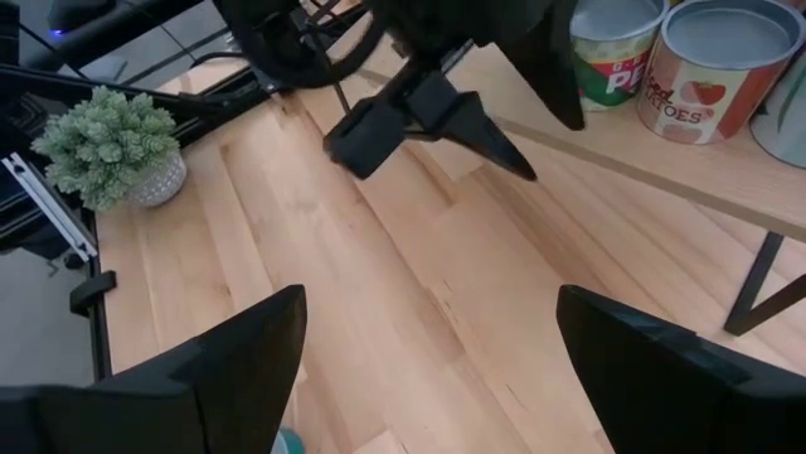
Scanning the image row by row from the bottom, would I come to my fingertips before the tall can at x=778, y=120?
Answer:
Yes.
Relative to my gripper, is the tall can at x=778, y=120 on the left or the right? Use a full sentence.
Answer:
To center on the tall can at x=778, y=120, the arm must translate right.
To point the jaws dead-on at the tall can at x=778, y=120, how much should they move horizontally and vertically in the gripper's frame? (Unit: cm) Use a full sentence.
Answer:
It's 20.0 cm right and 3.3 cm up in the gripper's frame.
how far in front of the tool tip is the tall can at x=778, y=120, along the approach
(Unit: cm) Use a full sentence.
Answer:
Moving straight along its axis, the tool tip reaches the level of the tall can at x=778, y=120 after 13.7 cm.
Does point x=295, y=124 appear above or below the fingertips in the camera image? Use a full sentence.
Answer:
In the camera image, point x=295, y=124 is above the fingertips.
